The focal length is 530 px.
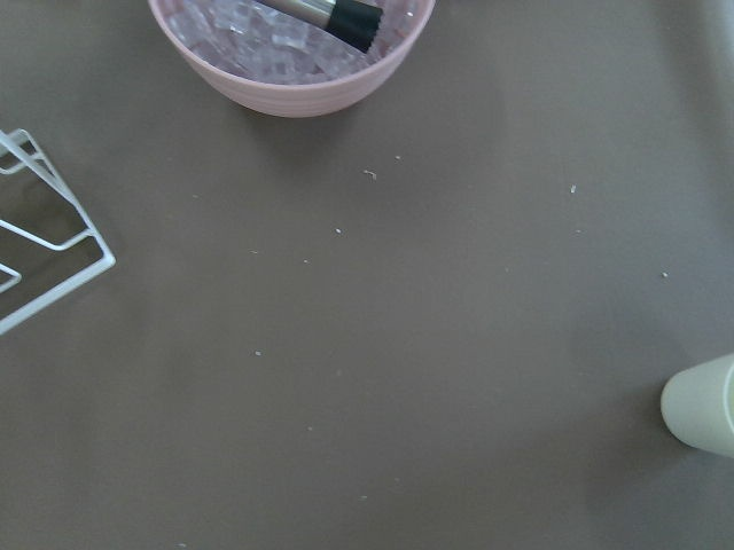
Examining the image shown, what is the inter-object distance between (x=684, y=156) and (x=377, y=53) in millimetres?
277

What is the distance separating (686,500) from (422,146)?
1.084ft

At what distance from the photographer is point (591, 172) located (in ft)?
1.457

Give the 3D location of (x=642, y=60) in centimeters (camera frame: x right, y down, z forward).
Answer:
(24.7, -19.6, 47.8)

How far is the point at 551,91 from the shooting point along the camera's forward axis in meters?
0.462

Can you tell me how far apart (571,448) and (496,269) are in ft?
0.464

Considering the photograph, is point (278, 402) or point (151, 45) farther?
point (151, 45)

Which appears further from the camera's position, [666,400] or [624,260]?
[624,260]

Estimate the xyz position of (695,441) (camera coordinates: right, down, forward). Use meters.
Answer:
(0.228, 0.114, 0.369)

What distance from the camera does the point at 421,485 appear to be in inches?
14.59

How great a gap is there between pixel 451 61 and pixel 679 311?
0.278m

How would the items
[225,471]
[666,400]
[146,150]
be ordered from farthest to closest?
[146,150] → [666,400] → [225,471]

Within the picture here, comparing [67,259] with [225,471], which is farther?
[67,259]

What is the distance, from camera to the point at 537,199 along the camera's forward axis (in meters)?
0.434

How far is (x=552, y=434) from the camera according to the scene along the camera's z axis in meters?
0.386

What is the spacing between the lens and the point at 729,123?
0.467m

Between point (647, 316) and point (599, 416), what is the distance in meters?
0.089

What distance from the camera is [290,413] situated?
0.377 meters

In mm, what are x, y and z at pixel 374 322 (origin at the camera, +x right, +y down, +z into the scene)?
(5, 33, 398)

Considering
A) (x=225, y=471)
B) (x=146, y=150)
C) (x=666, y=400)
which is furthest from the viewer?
(x=146, y=150)

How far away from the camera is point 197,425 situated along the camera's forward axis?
0.370 meters

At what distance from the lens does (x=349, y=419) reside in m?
0.378

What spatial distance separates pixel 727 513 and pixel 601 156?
0.288 m
